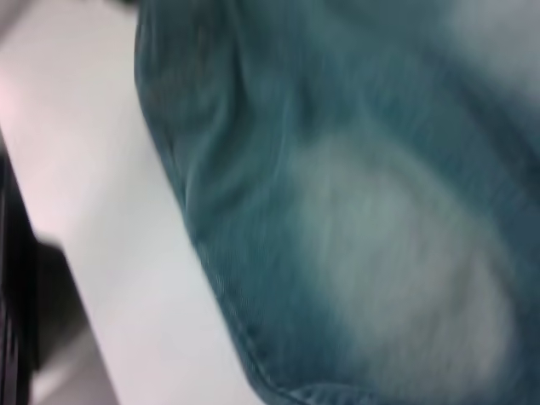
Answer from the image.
The estimated depth of the spot at (381, 256) from the camera is 0.297 meters.
The estimated distance from the spot at (264, 242) to the spot at (165, 313) is 0.093 meters.
The distance from the camera to the spot at (264, 242) is 0.349 meters.
